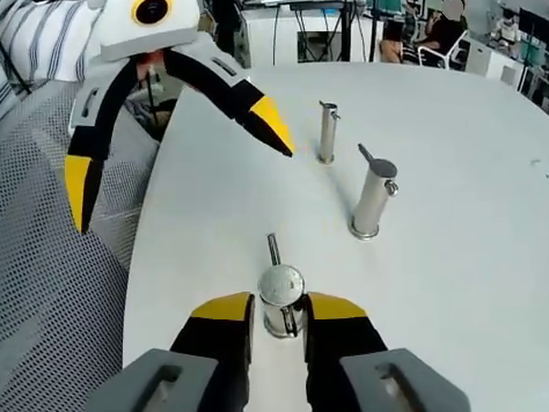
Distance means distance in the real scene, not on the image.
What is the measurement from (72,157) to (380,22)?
2.210m

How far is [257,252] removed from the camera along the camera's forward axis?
0.185 metres

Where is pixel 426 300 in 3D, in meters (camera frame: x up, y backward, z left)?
(-0.071, -0.145, -0.111)

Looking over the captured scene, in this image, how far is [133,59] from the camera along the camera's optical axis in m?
0.140

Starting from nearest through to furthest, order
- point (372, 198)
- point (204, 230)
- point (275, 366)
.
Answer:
1. point (275, 366)
2. point (372, 198)
3. point (204, 230)

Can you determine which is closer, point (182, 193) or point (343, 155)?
point (182, 193)

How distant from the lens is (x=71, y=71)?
17.2 centimetres

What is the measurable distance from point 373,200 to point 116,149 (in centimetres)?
27.6

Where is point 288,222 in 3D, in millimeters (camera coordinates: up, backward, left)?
(-14, -203, -12)

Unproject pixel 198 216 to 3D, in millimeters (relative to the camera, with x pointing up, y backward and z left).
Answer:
(-10, -212, 67)

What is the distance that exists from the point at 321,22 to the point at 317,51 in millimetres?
678

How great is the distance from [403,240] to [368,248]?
3.3 cm

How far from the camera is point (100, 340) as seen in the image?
0.147m

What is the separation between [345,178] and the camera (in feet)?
0.770

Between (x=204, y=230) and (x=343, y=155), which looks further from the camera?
(x=343, y=155)

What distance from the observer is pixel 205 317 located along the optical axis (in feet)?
0.283

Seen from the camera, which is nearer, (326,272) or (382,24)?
(326,272)

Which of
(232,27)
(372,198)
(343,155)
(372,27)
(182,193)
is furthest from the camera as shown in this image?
(232,27)

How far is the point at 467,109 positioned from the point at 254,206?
18.50 inches

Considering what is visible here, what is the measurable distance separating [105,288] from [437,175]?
36.0cm

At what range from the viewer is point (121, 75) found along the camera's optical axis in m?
0.135

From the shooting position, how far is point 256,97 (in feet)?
0.565

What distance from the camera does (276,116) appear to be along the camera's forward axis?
175 millimetres
